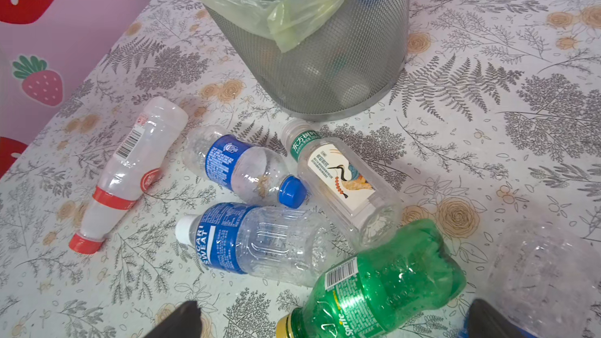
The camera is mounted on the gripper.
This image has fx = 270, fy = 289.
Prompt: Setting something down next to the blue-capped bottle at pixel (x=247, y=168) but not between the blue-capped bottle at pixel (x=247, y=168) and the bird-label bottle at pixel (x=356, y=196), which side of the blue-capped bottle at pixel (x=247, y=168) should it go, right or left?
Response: Left

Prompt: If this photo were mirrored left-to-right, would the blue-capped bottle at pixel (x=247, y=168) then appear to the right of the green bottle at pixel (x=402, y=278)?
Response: Yes

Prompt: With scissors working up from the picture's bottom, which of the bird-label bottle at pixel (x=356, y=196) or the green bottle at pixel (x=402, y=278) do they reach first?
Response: The green bottle

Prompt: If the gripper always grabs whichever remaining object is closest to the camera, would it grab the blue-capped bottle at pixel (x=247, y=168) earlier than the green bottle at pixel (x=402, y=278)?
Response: No

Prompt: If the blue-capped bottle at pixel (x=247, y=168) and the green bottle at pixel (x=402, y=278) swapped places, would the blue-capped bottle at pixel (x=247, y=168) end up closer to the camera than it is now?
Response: Yes

